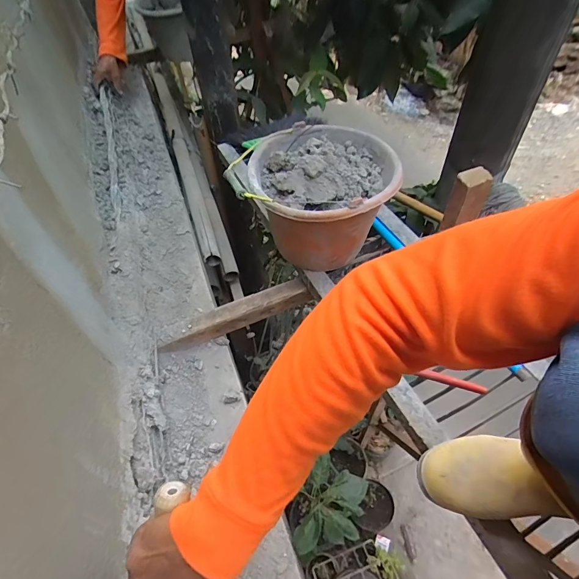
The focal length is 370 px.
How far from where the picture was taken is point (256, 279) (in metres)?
1.835

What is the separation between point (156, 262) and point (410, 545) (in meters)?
2.208

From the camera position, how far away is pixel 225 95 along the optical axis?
1.130m

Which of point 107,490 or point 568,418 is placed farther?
point 107,490

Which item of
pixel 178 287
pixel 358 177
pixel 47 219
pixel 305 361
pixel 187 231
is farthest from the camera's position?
pixel 187 231

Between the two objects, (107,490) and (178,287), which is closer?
(107,490)

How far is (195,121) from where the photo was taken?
129.0 centimetres

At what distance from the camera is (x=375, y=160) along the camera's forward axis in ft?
2.399

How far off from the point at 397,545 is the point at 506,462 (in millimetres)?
2101

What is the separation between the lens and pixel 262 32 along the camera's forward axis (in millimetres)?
1672

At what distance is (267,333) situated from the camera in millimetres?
2262

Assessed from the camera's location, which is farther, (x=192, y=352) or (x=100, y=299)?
(x=192, y=352)

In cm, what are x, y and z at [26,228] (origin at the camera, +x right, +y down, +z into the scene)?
(-30.4, -7.0, 42.7)

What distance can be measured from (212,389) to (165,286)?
0.280m

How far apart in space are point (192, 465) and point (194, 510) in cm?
34.3

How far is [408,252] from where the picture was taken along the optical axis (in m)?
0.288

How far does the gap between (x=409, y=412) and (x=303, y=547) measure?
922 mm

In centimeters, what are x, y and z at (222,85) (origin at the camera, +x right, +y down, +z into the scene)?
(-20.2, -61.6, 111.8)

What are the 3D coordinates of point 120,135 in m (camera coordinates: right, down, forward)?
(-0.534, -0.485, 1.168)

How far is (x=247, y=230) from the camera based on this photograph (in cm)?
160.7

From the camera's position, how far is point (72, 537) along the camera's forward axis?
1.120 ft

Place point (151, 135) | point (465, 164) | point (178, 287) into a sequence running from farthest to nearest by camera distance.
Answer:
point (465, 164)
point (151, 135)
point (178, 287)

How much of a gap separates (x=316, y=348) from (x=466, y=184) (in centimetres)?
55.8
